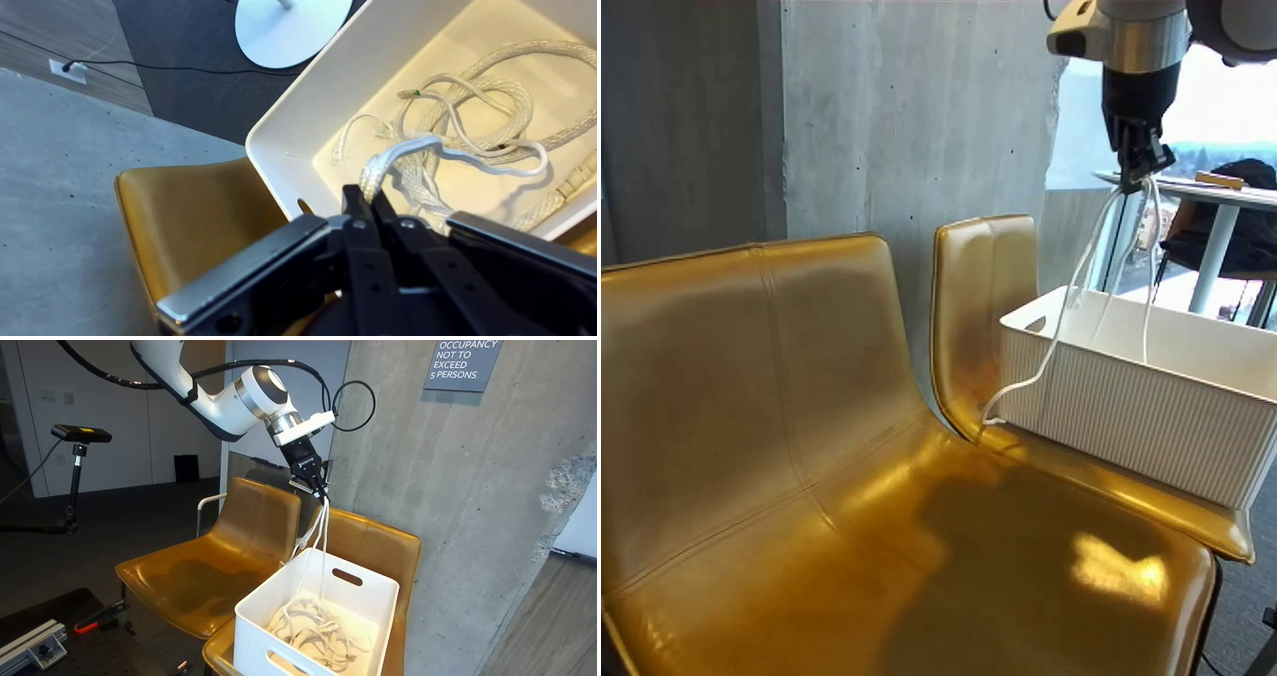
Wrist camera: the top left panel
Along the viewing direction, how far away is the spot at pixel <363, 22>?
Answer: roughly 0.440 meters
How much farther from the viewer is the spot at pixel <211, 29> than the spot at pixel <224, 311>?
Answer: roughly 1.838 meters
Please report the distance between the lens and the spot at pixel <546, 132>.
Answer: roughly 0.436 meters
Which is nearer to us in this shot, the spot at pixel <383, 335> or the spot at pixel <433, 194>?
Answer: the spot at pixel <383, 335>
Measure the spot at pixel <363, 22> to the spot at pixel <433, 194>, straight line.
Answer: roughly 0.239 meters
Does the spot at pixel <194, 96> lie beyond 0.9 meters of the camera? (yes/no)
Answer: yes
